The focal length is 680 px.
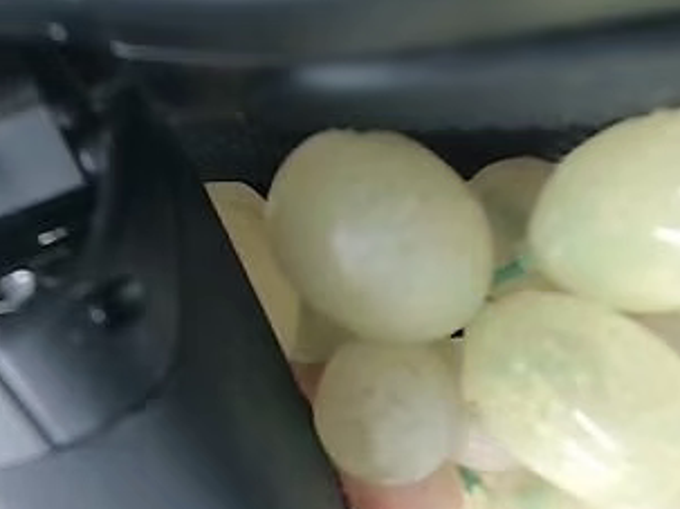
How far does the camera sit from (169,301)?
57 millimetres

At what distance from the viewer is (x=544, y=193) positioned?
81 millimetres

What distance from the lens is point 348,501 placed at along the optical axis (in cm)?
8.5

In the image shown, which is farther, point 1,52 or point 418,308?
point 418,308

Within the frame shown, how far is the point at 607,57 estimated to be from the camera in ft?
0.20

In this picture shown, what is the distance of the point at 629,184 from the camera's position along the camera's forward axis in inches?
2.85

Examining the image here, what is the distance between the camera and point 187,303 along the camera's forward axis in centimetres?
5.9

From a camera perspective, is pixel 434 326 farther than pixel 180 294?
Yes

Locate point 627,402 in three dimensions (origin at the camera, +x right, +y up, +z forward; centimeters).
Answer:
(3.1, -1.6, 7.5)

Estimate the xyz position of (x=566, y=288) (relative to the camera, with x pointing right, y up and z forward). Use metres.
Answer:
(0.026, -0.004, 0.080)

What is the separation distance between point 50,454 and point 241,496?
0.02 meters

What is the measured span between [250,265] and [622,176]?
4.2 cm

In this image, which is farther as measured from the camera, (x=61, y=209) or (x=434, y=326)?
(x=434, y=326)

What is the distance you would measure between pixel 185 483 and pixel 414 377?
32 millimetres

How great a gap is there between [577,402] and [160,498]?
0.05m

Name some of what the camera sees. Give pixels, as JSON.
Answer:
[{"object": "grapes", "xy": [593, 350]}]

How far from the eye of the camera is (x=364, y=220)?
0.247 ft

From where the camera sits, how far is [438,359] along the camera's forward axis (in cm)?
8.3
